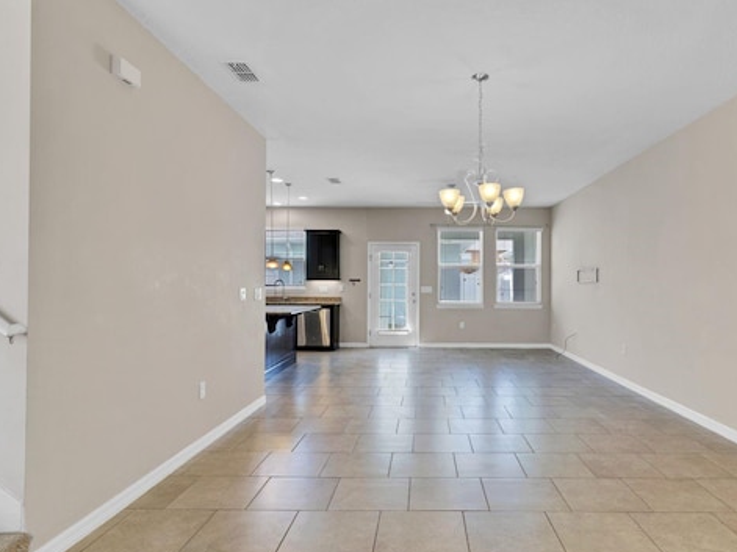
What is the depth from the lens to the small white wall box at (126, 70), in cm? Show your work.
Edge pixels: (109, 59), (141, 83)
Real size parallel to the image plane ≈ 20.7 cm
Apparent size = √((141 - 109)² + (83 - 59)²) = 40 px
Focal length ≈ 470 px
Distance = focal length × real size / apparent size = 470 × 20.7 / 40 = 243.2 cm
